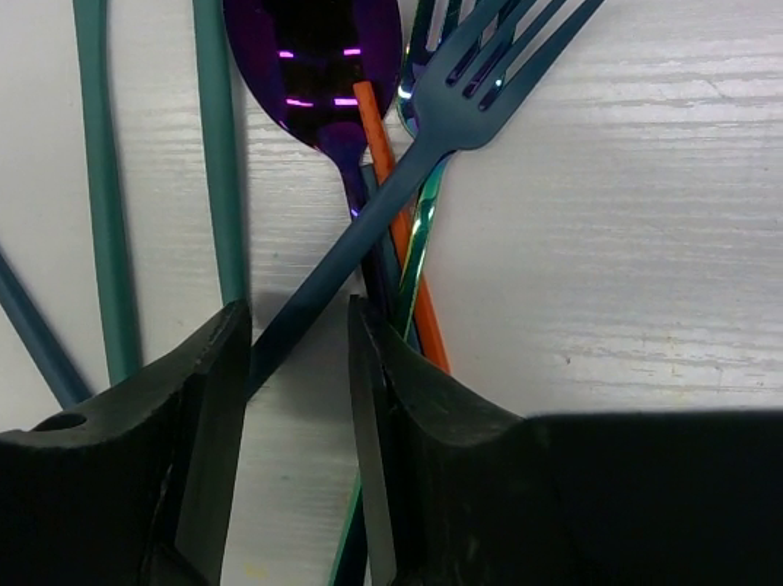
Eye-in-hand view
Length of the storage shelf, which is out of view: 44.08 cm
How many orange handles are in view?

Just one

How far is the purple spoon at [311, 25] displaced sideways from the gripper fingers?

Right by 0.4 cm

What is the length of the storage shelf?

44.08 cm

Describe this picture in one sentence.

Dark gripper fingers reach over a white wood-grain surface with a blue fork, a shiny purple spoon, a shiny green utensil, and several green, blue and orange handles.

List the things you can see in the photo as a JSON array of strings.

["blue fork", "shiny purple spoon", "shiny green utensil", "green handles", "blue handle", "orange handle", "black gripper fingers", "white wood-grain surface"]

